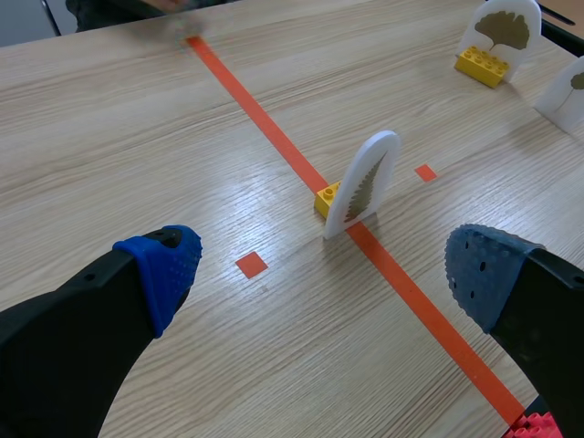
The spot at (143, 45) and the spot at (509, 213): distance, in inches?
Around 18.6 inches
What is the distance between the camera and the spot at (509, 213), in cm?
Around 37.1 centimeters
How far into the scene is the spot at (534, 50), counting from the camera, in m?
Around 0.569 meters
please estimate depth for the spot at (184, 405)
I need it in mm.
Around 239 millimeters
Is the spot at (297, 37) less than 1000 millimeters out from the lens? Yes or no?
Yes
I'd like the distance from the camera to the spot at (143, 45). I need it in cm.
Around 44.8 centimeters
